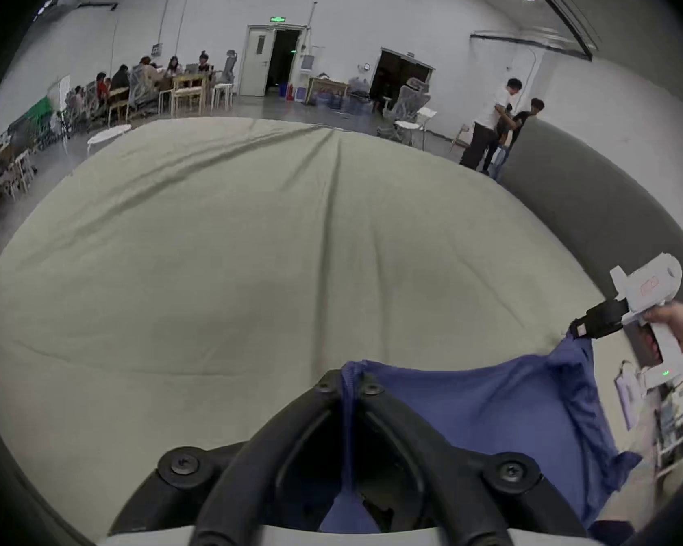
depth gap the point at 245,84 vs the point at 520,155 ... 3.460 m
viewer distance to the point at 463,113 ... 5.608 m
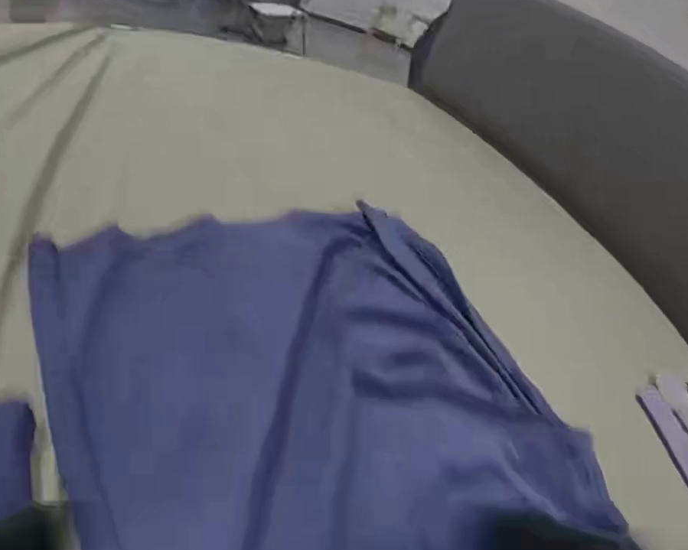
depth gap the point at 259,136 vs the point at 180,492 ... 0.424 m
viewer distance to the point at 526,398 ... 0.393 m
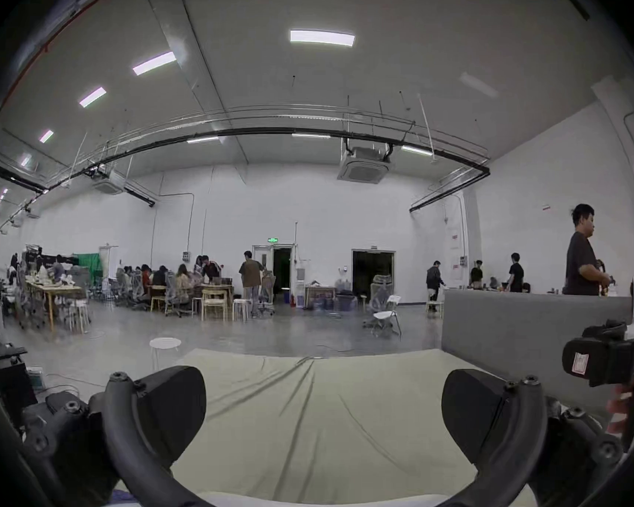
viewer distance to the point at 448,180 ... 7.114 m
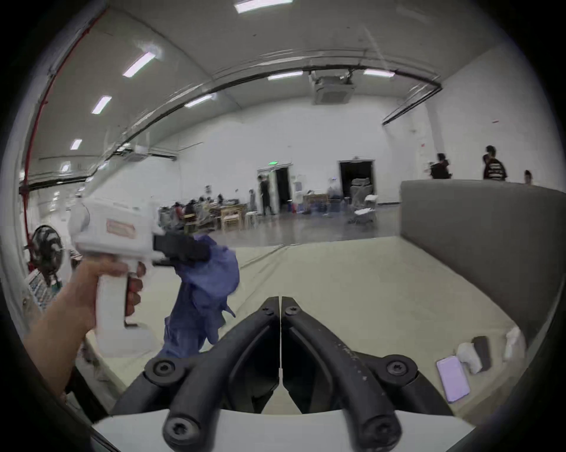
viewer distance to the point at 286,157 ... 7.024 m
